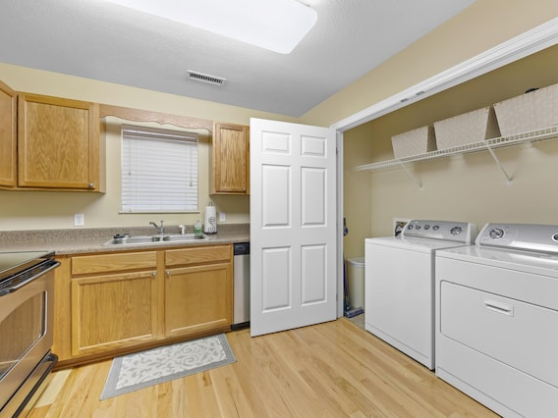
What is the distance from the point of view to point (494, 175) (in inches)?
80.2

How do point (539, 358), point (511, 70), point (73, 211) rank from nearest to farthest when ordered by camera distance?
1. point (539, 358)
2. point (511, 70)
3. point (73, 211)

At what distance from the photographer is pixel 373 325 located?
236 cm

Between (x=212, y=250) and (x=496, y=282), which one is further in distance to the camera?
(x=212, y=250)

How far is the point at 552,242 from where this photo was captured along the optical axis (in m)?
1.51

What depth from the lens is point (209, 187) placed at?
301 cm

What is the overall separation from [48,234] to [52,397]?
4.47 feet

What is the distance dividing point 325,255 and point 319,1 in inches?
82.3

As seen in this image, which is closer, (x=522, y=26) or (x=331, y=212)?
(x=522, y=26)

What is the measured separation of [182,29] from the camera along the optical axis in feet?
6.05

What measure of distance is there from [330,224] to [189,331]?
65.3 inches

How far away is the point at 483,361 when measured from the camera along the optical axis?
1.48m

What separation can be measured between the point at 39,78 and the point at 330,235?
3.07 metres

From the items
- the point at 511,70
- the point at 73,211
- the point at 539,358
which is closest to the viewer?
the point at 539,358

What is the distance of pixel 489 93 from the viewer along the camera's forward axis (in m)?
2.06

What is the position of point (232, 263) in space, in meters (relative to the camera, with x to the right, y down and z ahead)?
(-0.43, 0.51, 2.45)

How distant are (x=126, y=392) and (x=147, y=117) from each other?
2229 mm

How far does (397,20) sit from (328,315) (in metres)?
2.59

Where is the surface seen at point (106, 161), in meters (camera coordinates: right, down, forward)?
(-1.70, -0.47, 2.63)

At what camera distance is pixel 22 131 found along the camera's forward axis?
211 cm

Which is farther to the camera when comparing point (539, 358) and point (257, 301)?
point (257, 301)

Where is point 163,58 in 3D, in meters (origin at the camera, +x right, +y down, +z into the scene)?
(-0.95, -1.26, 2.19)

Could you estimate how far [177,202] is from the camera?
2.90 m
